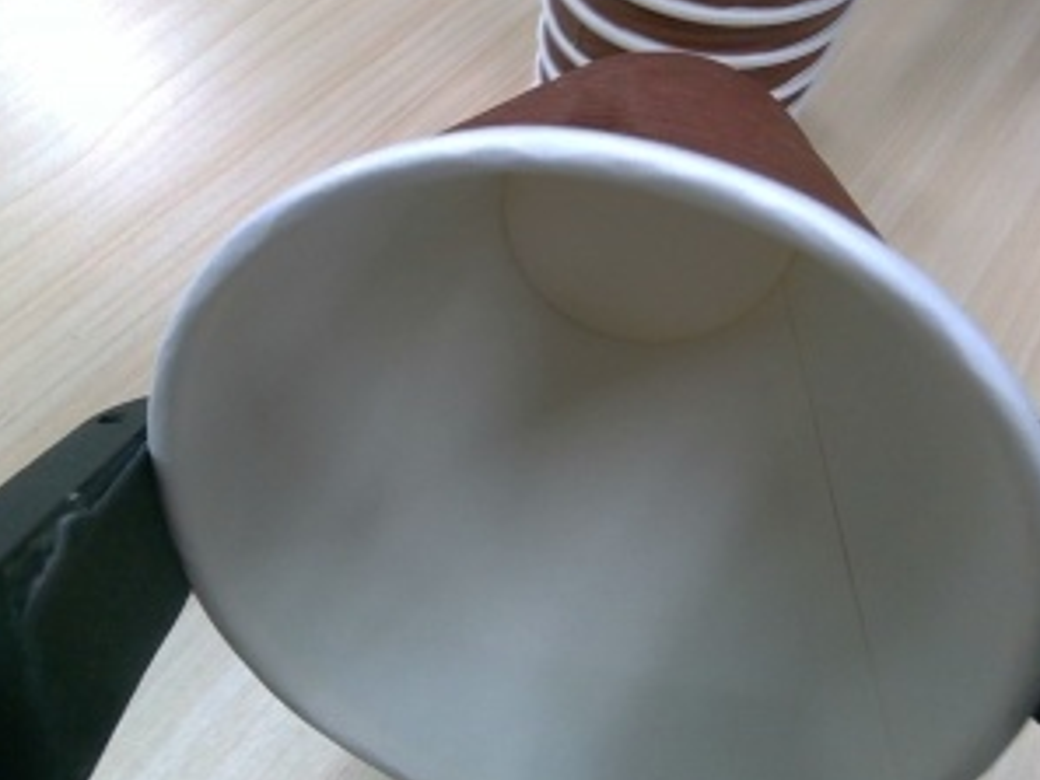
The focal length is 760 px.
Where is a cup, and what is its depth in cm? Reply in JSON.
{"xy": [618, 505], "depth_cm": 9.8}
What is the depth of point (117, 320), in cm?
22.2
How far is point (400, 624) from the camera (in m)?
0.09
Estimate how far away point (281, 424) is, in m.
0.08
